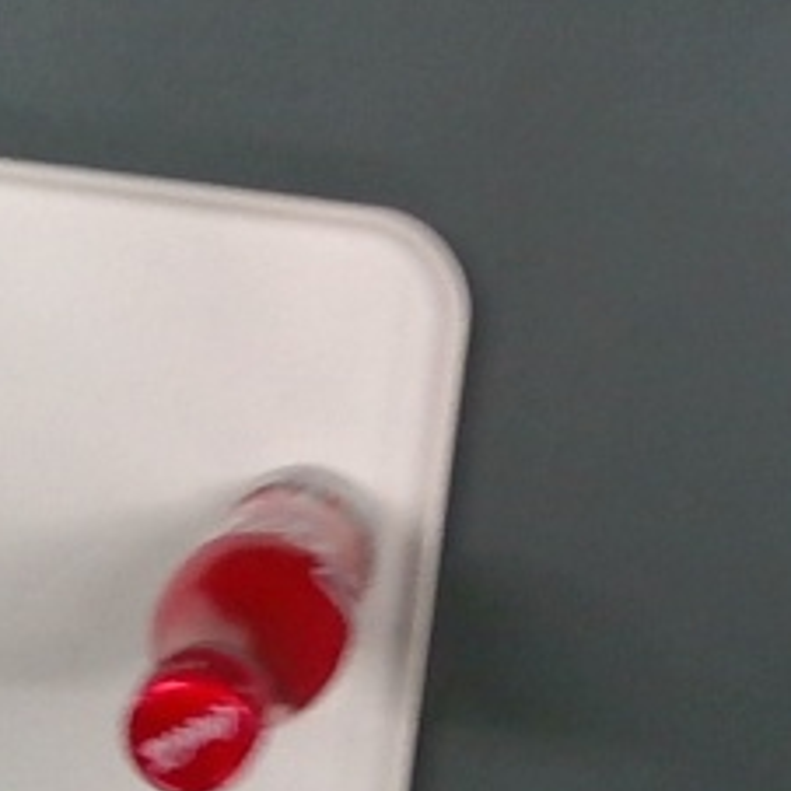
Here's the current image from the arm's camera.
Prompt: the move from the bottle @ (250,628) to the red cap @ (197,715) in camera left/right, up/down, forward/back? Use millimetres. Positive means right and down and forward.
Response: -4, 11, -39

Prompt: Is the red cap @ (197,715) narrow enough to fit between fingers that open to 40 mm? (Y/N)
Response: Y.

